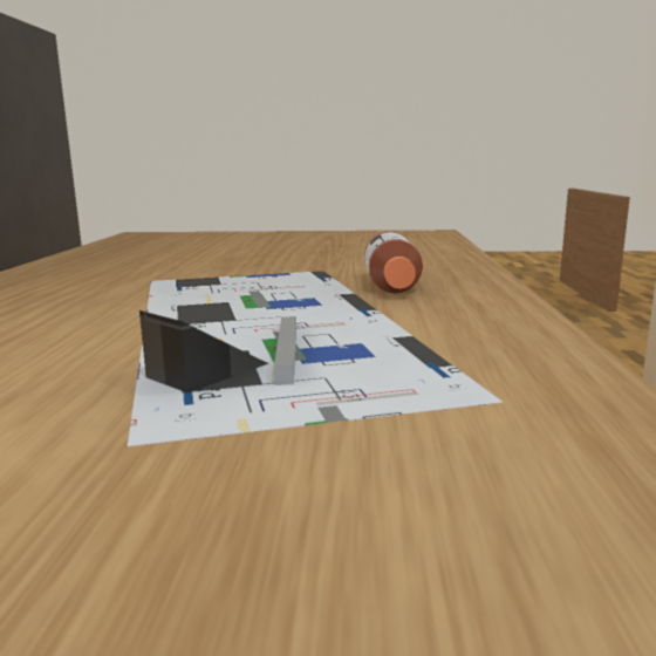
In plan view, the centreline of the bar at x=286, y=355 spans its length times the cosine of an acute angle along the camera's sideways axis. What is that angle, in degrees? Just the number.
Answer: 88
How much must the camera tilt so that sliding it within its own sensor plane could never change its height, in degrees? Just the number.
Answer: 74
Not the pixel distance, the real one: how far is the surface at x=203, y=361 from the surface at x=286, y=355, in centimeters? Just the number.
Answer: 6
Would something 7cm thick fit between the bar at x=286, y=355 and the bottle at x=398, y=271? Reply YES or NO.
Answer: YES
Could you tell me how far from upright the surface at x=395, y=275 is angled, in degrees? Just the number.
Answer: 0
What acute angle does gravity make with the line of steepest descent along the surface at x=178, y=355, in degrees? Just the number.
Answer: 0
